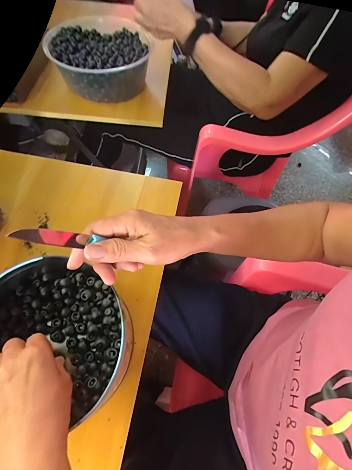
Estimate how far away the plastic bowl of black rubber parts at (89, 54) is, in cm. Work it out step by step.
Endpoints: (42, 49), (151, 49)
Actual size ≈ 26.4 cm
Size in the image = 151 - 42 = 109 px
Focal length ≈ 250 px
Depth = focal length · actual size / size in the image = 250 · 26.4 / 109 = 60.6 cm
